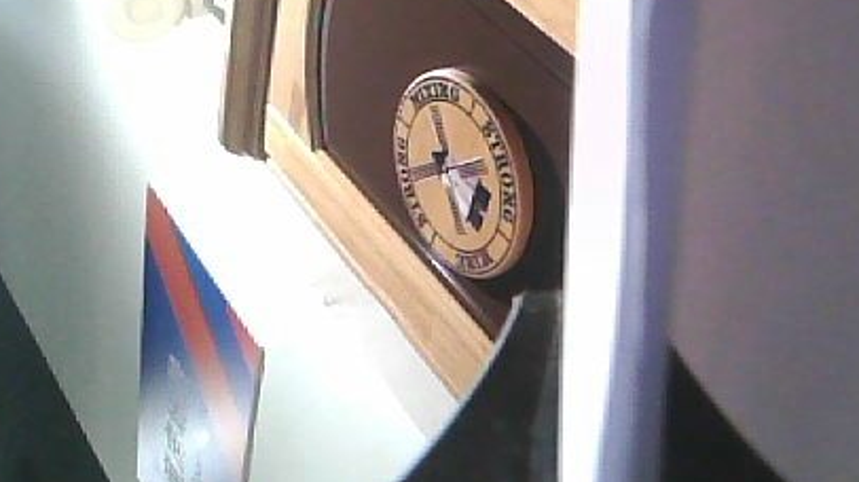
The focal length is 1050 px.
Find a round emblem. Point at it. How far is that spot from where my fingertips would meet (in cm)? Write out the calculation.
Where the fingertips would meet: pixel (581, 364), depth ≈ 12.0 cm
Round emblem: pixel (464, 178), depth ≈ 89.9 cm
Forward = object depth - fingertip depth = 89.9 - 12.0 = 77.9 cm
Right of the fingertips ≈ -10.0 cm
Down from the fingertips ≈ 3.4 cm
Straight-line distance = sqrt(forward^2 + right^2 + down^2) = sqrt(77.9^2 + (-10.0)^2 + 3.4^2) = 78.6 cm
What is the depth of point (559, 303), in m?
0.111
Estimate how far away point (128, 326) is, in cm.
194.4
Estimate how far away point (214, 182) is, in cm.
144.2
